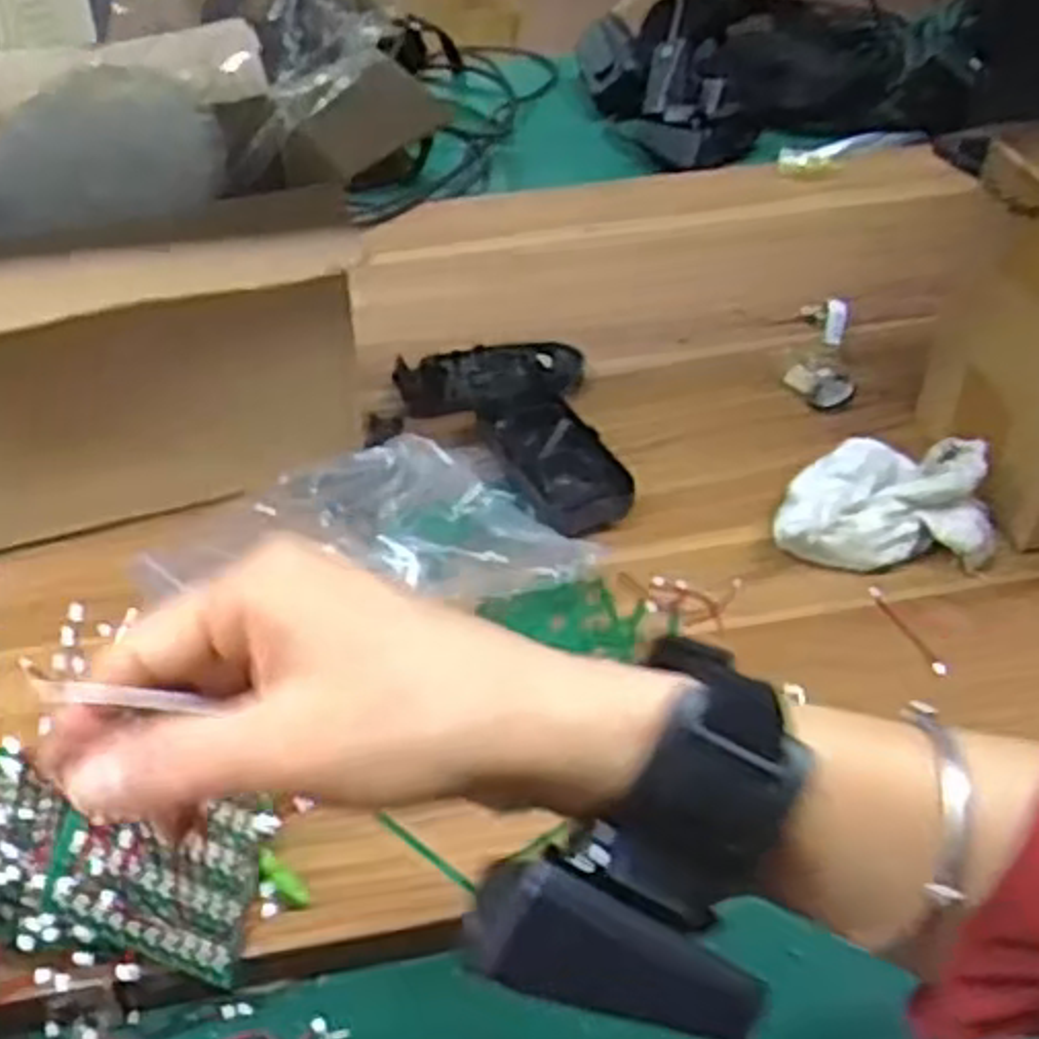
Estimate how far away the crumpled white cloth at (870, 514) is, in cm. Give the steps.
Edge pixels: (771, 526), (995, 527)
Real size ≈ 11.3 cm
Size in pixels = sqrt((995 - 771)^2 + (527 - 526)^2) = 224 px
Focal length ≈ 1200 px
Distance = focal length * real size / size in pixels = 1200 * 11.3 / 224 = 60.5 cm
